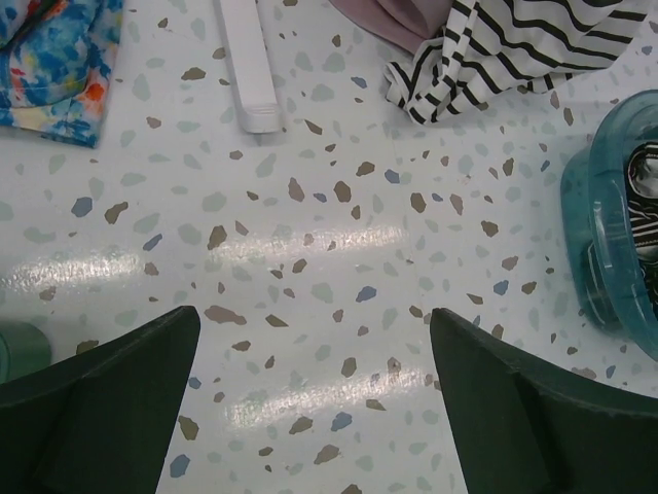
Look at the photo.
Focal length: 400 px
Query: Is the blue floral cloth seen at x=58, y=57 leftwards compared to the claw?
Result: yes
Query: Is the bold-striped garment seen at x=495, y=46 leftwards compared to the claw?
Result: no
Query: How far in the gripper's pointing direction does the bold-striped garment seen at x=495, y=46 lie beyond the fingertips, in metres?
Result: 0.252 metres
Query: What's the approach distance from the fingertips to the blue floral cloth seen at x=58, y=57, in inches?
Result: 7.3 inches
